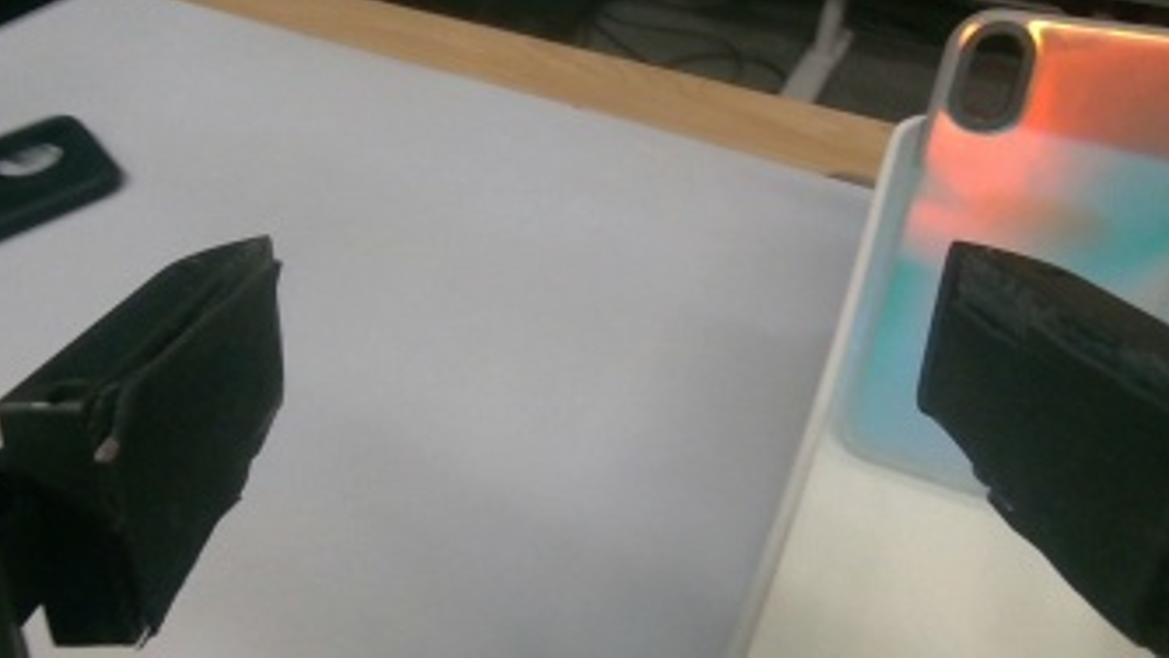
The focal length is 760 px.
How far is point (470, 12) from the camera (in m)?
1.61
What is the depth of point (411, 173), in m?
0.38
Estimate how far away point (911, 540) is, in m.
0.23
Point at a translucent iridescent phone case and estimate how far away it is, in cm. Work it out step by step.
Position in the image: (1083, 113)
Opposite edges: (882, 180), (1160, 296)
Span in pixels = sqrt((1160 - 882)^2 + (296 - 180)^2) = 301 px
True span ≈ 9.2 cm
Depth = focal length * true span / span in pixels = 760 * 9.2 / 301 = 23.2 cm
